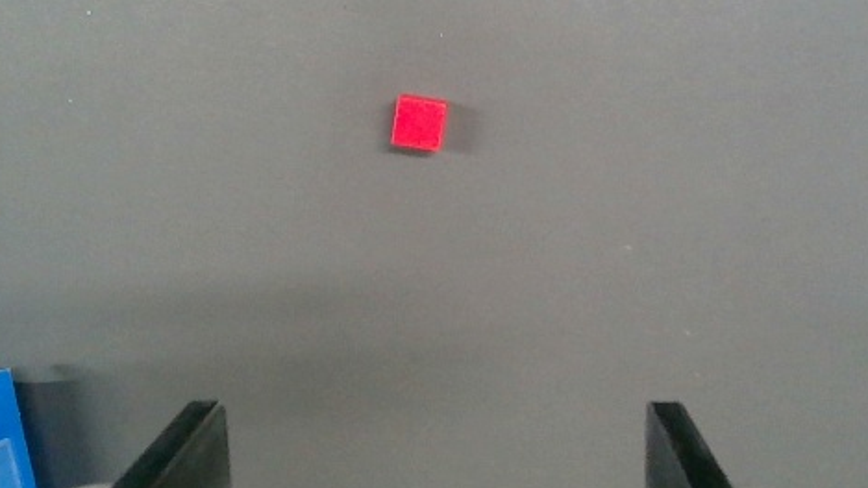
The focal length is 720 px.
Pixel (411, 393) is 0 centimeters above the table.
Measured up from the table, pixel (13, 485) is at 5 centimeters.
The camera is 56 centimeters above the table.
